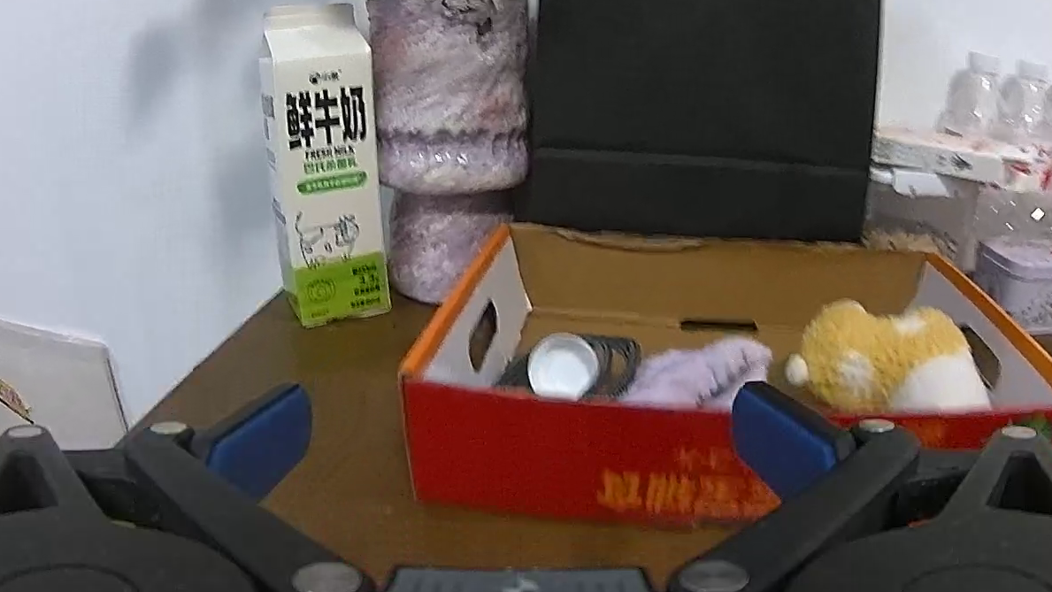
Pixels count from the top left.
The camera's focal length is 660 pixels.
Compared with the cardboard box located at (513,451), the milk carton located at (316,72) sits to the left in the photo.
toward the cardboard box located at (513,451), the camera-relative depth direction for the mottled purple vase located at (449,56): closer
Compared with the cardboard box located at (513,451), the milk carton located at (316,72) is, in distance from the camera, farther.
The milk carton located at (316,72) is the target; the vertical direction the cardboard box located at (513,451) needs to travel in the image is up.
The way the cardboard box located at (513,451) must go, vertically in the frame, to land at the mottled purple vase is up.
